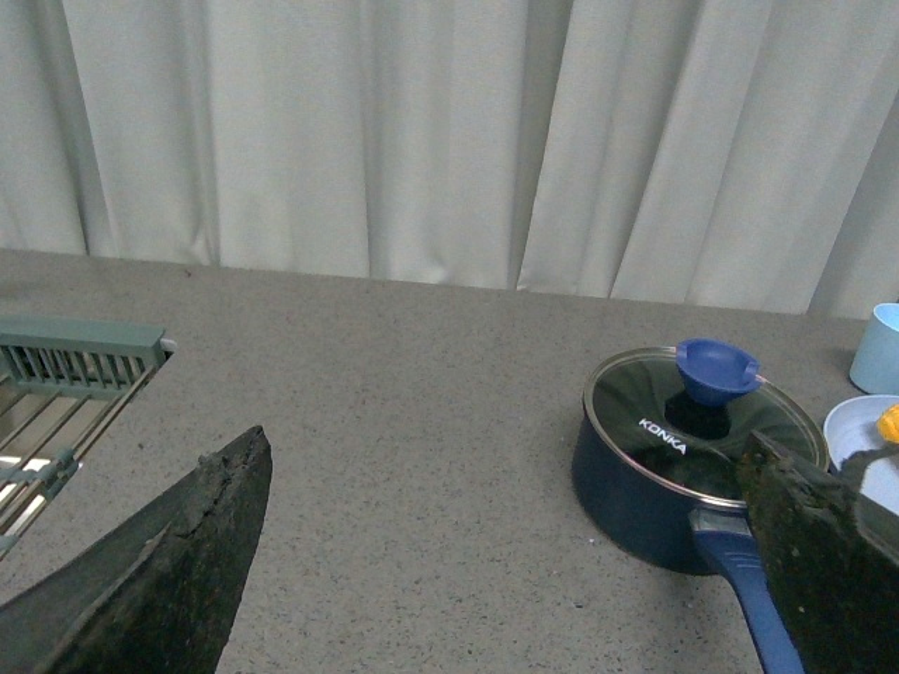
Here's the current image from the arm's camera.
fingertips to the pot near (x=639, y=485) under 500 mm?
Options: No | Yes

Yes

